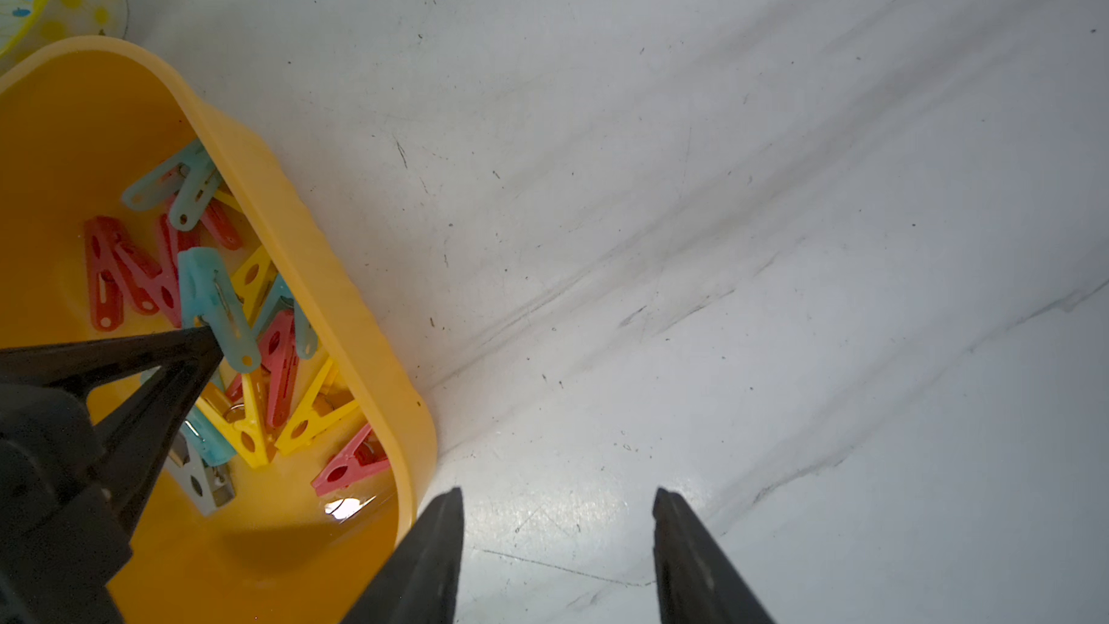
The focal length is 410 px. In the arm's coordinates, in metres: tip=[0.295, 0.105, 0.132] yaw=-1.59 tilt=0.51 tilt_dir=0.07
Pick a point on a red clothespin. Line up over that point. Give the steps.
Red clothespin: pixel (112, 283)
Where the gripper would land: (574, 397)
Gap right in the picture ~ -0.252 m
Gap up in the picture ~ 0.052 m
Picture right, in the arm's axes = (cos(yaw), sin(yaw)) = (cos(-1.59), sin(-1.59)) = (-0.019, -1.000)
Picture up, in the arm's axes = (-sin(yaw), cos(yaw)) = (1.000, -0.019)
Move = gap right * picture right + gap up * picture up = -0.252 * (-0.019, -1.000) + 0.052 * (1.000, -0.019) = (0.057, 0.251) m
Target = tip + move = (0.295, 0.105) + (0.057, 0.251) = (0.352, 0.356) m
Length of the move = sqrt(0.057**2 + 0.251**2) = 0.257 m
Already lined up (within 0.02 m)? 0.257 >= 0.02, so no
